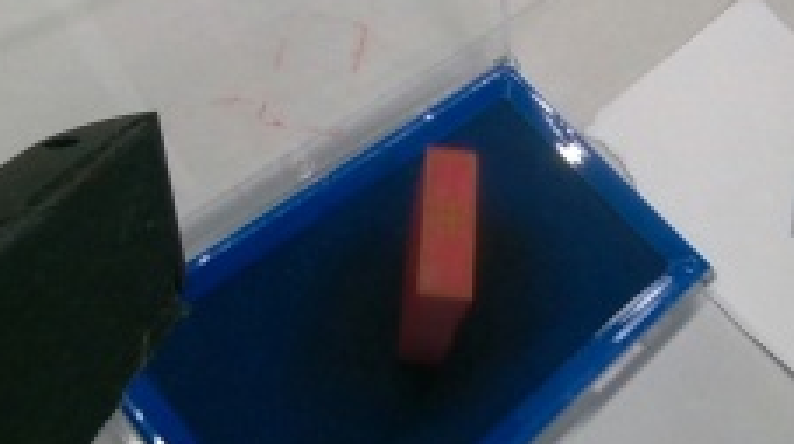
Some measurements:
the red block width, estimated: 1.2 centimetres
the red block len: 4.7 centimetres
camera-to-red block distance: 14.8 centimetres
